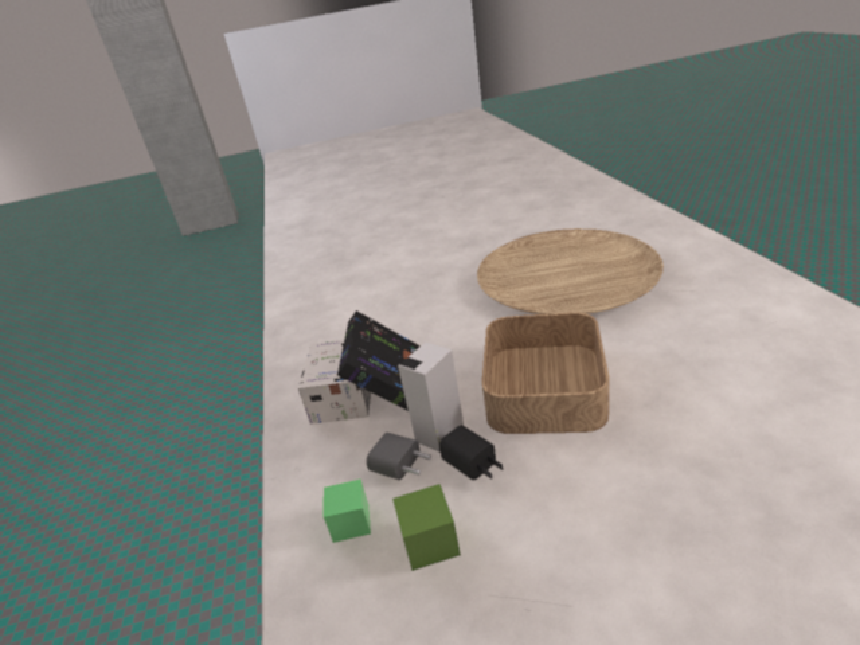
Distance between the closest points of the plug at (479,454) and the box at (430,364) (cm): 1
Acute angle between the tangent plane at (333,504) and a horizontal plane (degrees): 0
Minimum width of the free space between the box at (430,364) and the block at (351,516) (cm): 8
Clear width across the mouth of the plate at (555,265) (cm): 23
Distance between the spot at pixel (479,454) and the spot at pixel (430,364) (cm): 8
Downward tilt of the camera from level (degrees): 31
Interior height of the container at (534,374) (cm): 4
